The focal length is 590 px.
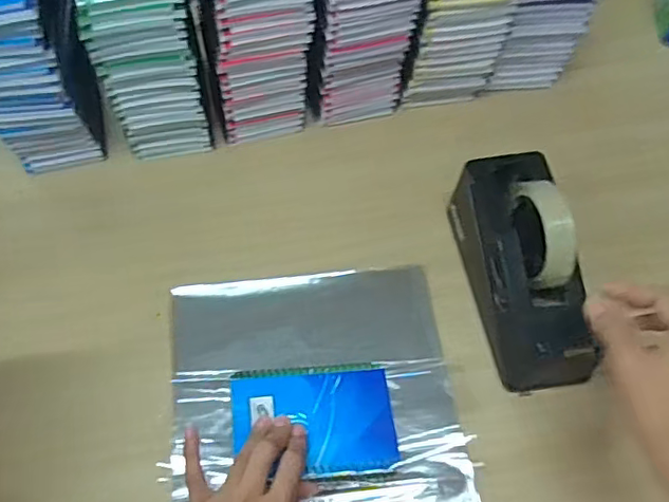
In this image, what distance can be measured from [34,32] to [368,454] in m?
0.46

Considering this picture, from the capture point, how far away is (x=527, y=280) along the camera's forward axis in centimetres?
55.8

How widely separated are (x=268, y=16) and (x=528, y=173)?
28.8cm

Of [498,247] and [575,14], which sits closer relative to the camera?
[498,247]

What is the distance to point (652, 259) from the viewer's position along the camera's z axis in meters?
0.71

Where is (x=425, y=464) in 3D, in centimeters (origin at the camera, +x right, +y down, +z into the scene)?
(7.6, 18.2, 52.9)

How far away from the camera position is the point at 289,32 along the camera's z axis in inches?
22.16

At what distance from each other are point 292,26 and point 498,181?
0.25 m

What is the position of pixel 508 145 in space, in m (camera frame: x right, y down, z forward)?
(0.229, -0.141, 0.817)

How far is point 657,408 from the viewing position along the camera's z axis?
0.40 metres

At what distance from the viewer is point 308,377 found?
51.3 cm

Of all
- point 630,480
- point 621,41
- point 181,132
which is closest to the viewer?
point 630,480

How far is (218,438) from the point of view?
552 millimetres

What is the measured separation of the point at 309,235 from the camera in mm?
896

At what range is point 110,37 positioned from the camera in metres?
0.50

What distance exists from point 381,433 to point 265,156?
0.48 m

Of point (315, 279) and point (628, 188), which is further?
point (628, 188)

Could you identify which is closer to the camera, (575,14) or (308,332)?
(308,332)

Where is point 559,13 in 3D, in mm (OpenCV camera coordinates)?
(237, -254, 656)

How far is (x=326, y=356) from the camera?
1.953 feet

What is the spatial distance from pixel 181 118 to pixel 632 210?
518mm

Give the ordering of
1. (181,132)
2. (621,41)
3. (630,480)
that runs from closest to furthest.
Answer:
(630,480)
(181,132)
(621,41)

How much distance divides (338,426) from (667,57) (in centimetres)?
59.5
